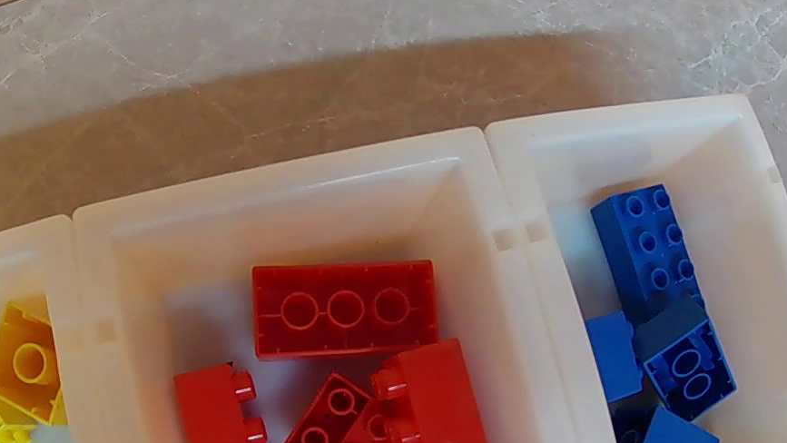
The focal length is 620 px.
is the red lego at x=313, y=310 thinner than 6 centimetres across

yes

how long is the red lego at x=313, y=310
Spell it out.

six centimetres

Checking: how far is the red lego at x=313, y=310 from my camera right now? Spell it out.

twenty-one centimetres

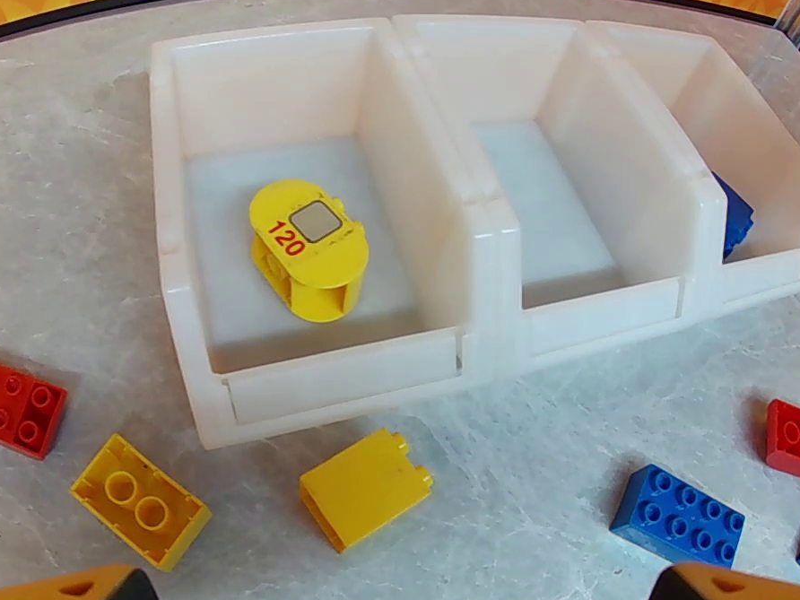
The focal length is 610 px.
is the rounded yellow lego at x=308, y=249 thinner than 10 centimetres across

yes

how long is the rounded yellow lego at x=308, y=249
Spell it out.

seven centimetres

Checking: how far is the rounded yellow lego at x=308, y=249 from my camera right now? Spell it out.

twenty-six centimetres

